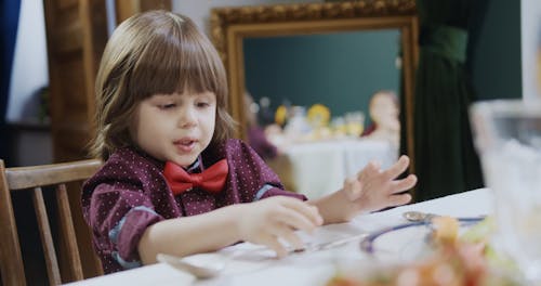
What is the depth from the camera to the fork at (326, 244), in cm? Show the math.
Edge pixels: (291, 251), (366, 236)
Real size across the line of sight: about 9.2 cm
Apparent size = sqrt((366 - 291)^2 + (251 - 236)^2) = 76 px
Focal length: about 630 px
Depth = focal length * real size / apparent size = 630 * 9.2 / 76 = 76.3 cm
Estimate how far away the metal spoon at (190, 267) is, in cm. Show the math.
Edge pixels: (156, 256), (216, 276)
Real size across the line of sight: about 6.4 cm
Apparent size = sqrt((216 - 156)^2 + (276 - 256)^2) = 63 px
Depth = focal length * real size / apparent size = 630 * 6.4 / 63 = 64.0 cm
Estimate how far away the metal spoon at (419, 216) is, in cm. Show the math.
Edge pixels: (403, 214), (439, 216)
Real size across the line of sight: about 5.1 cm
Apparent size = sqrt((439 - 403)^2 + (216 - 214)^2) = 36 px
Depth = focal length * real size / apparent size = 630 * 5.1 / 36 = 89.2 cm
